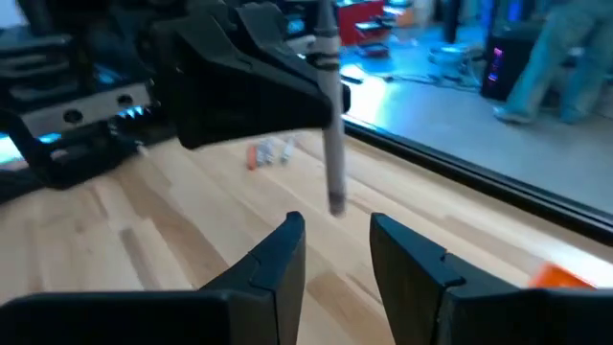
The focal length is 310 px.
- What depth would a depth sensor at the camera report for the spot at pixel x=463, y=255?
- roughly 34.7 cm
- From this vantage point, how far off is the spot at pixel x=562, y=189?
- roughly 168.1 cm
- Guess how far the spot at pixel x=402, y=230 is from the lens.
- roughly 8.9 cm
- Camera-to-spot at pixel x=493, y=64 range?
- roughly 266.5 cm
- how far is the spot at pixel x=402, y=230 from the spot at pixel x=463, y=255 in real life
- roughly 30.5 cm
